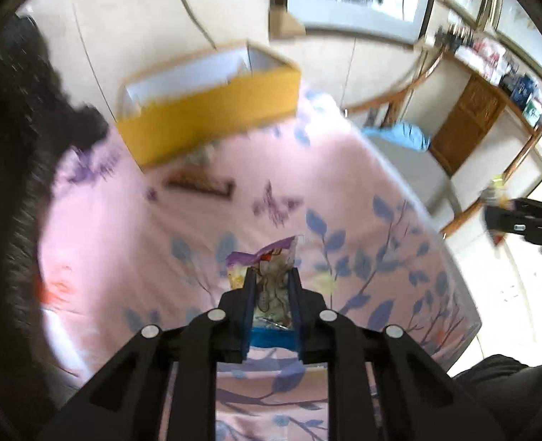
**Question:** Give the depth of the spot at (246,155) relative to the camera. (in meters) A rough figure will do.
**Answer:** Depth: 0.35 meters.

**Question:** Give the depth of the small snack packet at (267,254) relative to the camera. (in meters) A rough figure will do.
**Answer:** Depth: 0.12 meters.

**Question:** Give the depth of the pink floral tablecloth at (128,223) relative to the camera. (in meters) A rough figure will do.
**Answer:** Depth: 0.28 meters.

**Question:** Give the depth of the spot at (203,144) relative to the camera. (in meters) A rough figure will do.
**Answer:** Depth: 0.35 meters.

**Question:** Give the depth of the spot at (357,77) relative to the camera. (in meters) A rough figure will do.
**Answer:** Depth: 0.65 meters.

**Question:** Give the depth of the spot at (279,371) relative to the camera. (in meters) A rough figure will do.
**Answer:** Depth: 0.19 meters.

